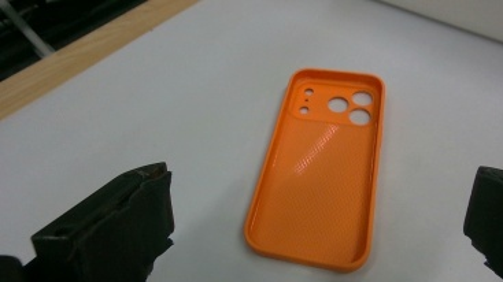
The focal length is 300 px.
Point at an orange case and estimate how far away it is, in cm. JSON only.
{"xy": [309, 219], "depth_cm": 18.7}
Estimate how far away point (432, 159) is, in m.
0.205
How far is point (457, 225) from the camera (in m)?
0.179
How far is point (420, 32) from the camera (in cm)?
28.0
